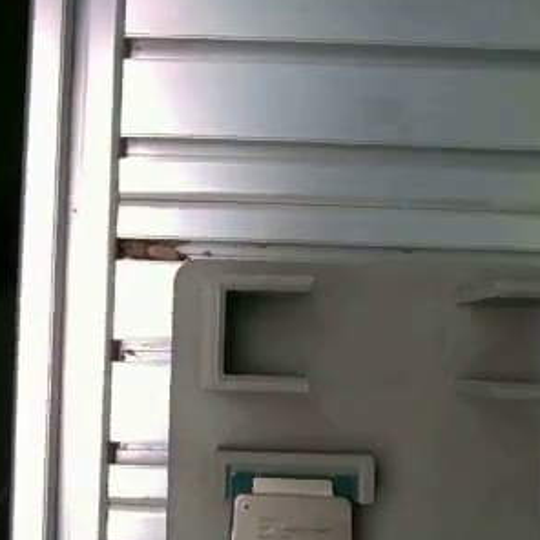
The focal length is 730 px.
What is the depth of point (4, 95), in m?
1.11
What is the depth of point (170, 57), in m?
0.29
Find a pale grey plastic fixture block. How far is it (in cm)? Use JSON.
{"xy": [529, 334], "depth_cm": 27.1}
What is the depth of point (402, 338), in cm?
27.4
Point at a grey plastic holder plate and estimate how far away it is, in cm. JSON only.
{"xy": [384, 338], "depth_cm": 27.4}
